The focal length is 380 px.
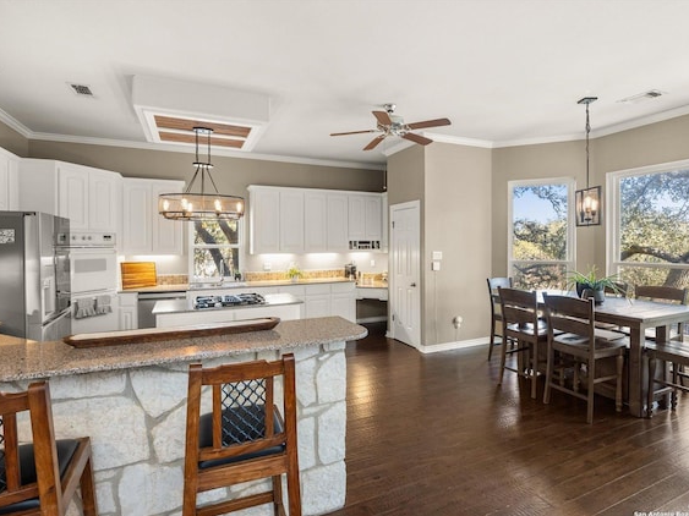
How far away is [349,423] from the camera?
3.06 m

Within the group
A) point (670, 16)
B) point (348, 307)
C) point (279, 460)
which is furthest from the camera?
point (348, 307)

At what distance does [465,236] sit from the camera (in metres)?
5.30

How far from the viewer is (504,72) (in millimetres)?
3222

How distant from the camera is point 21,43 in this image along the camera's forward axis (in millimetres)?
2765

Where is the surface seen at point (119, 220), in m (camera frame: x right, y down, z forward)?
(-2.96, -0.49, 5.05)

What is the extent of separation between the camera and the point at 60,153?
5.01 meters

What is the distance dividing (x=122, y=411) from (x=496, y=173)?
523 cm

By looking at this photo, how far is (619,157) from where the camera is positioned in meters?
4.61

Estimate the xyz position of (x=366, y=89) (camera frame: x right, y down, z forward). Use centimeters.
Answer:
(21, -157, 355)

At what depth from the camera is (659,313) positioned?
3.06 m

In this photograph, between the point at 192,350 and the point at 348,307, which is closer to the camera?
the point at 192,350

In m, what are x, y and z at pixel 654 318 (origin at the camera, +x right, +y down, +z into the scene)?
(2.41, 0.47, 2.94)

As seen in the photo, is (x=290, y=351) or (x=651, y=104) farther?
(x=651, y=104)

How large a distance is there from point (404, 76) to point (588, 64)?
1478mm

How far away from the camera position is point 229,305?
12.7ft

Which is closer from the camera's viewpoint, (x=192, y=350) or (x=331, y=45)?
(x=192, y=350)

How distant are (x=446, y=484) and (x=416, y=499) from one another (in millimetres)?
233

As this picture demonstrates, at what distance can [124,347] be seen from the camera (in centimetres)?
171

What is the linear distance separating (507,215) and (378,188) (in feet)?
8.04

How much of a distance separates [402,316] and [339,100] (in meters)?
3.16

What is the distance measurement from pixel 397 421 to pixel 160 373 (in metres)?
2.04

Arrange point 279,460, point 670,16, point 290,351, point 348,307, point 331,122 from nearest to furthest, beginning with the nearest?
point 279,460 < point 290,351 < point 670,16 < point 331,122 < point 348,307
